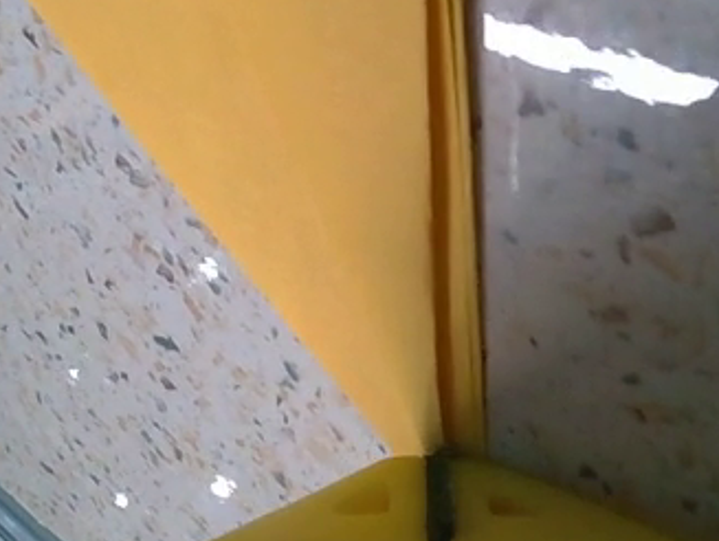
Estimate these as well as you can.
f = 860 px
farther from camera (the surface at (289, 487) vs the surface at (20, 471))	the surface at (20, 471)
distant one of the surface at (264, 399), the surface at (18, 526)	the surface at (18, 526)
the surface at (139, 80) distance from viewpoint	3.8 inches
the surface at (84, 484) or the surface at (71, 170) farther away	the surface at (84, 484)
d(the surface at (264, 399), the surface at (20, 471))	4.8 inches
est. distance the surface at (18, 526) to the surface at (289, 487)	5.7 inches
